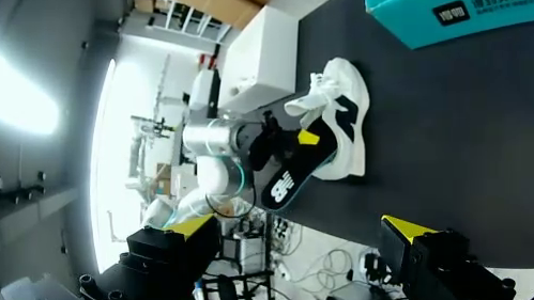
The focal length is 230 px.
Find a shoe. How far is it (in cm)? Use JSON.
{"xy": [337, 98], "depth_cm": 47.6}
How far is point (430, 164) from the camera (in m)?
0.356
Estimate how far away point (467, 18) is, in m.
0.260
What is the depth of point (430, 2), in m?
0.257
